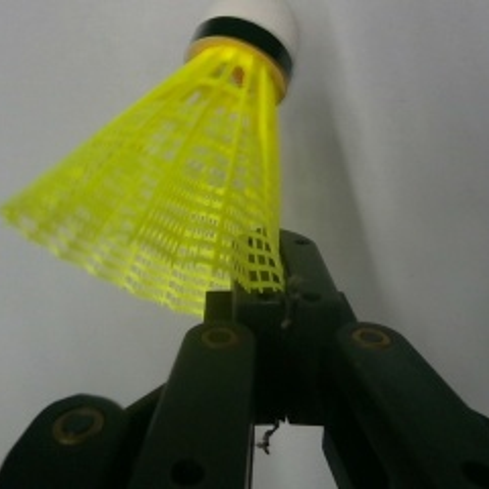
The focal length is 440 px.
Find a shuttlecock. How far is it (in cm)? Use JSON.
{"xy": [151, 208], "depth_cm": 9.0}
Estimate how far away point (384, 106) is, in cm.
15.2
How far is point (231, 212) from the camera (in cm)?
9.1
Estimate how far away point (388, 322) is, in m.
0.154
